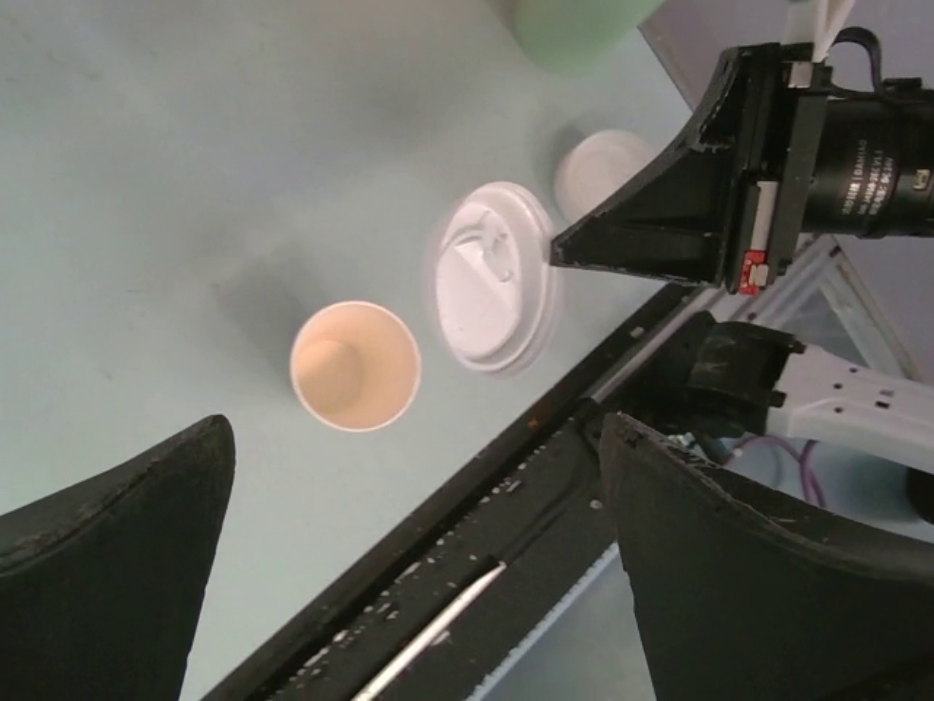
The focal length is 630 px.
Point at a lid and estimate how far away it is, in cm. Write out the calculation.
Location: (493, 281)
Endpoints: (493, 183), (493, 373)
Apparent size = 373 - 183 = 190 px
Physical size: about 9.0 cm
Depth = focal length * physical size / apparent size = 630 * 9.0 / 190 = 29.8 cm
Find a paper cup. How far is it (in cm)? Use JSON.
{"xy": [356, 349], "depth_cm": 52.5}
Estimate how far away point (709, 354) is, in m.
0.513
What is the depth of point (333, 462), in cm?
52.0
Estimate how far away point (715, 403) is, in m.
0.503
